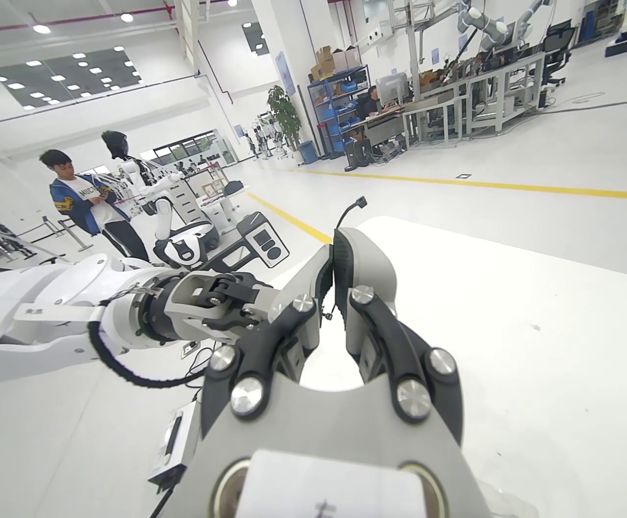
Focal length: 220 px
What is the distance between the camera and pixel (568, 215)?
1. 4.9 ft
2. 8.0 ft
1.
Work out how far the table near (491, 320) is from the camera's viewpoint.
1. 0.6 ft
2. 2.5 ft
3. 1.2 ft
3.
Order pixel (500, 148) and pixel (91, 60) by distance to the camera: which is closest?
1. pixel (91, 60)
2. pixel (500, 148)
2.
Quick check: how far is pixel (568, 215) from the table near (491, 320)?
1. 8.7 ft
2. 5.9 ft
2.
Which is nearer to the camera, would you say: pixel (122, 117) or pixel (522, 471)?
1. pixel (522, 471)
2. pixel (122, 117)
1.
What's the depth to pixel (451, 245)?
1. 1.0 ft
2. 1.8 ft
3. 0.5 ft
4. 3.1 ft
2.
